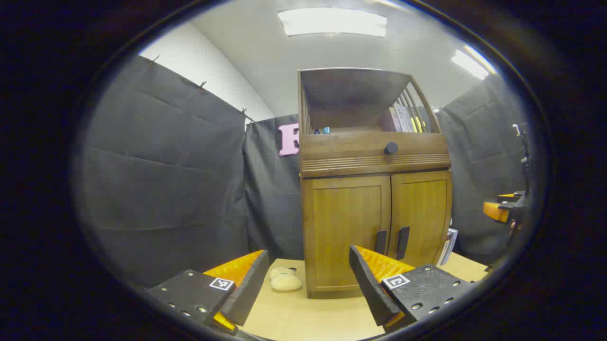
Query: distance from camera to the surface at (356,228)?
A) 20.3 cm
B) 37.5 cm
C) 69.5 cm
Result: B
Query: checking depth order, the surface at (268,193) or the surface at (328,241) nearer the camera?
A) the surface at (268,193)
B) the surface at (328,241)
Result: B
Query: Distance of the shoe cabinet located at (374,189) relative to the surface at (317,240)?
A) 13.9 cm
B) 22.5 cm
C) 5.3 cm
D) 8.6 cm
Result: B
Query: Tell me the distance from the viewpoint to the shoe cabinet located at (374,189).
A) 38.1 cm
B) 55.7 cm
Result: A
Query: Along the viewing direction, how far away is the surface at (335,178)?
A) 40.2 cm
B) 19.5 cm
C) 4.6 cm
D) 9.5 cm
Result: A
